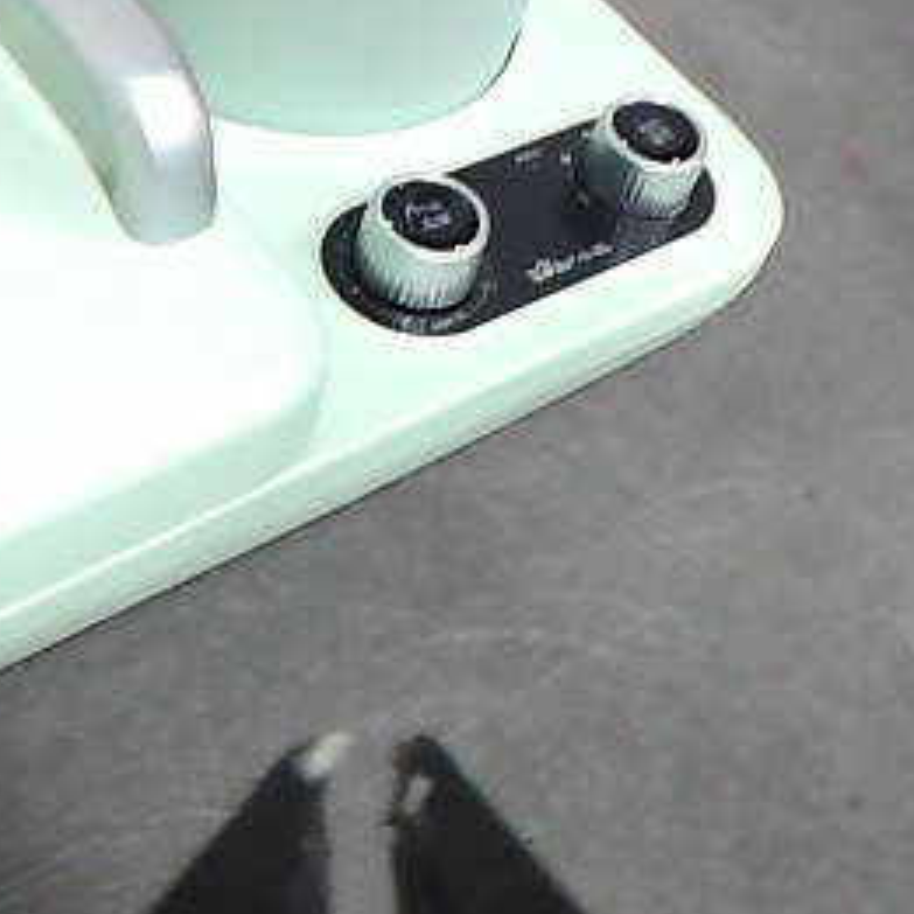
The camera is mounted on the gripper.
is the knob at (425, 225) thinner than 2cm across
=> no
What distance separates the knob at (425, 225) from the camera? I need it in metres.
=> 0.42
